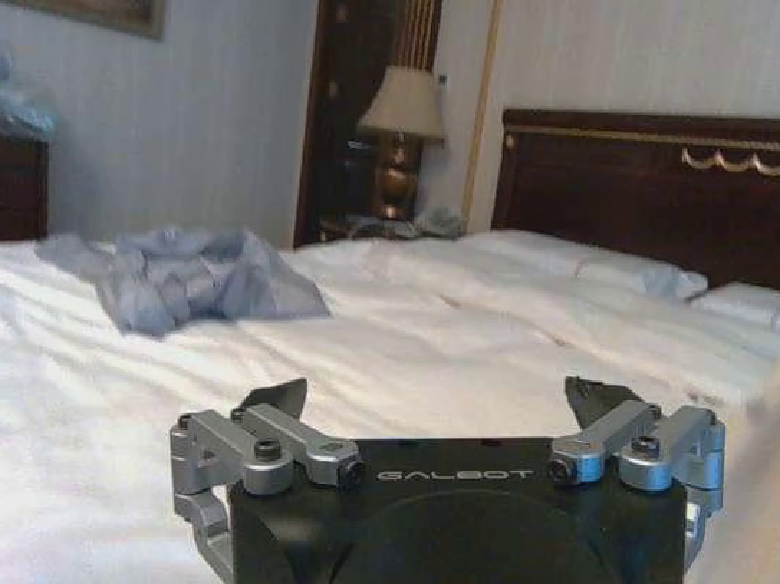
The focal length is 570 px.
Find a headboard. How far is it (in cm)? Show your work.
Position in the image: (678, 182)
Edges: (677, 265), (683, 116)
Size in pixels = sqrt((683 - 677)^2 + (265 - 116)^2) = 149 px
Physical size: about 52.0 cm
Depth = focal length * physical size / size in pixels = 570 * 52.0 / 149 = 198.9 cm
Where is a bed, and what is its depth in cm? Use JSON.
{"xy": [378, 325], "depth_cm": 109.8}
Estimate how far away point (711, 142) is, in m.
1.891
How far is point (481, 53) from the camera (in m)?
2.678
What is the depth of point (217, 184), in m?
3.553
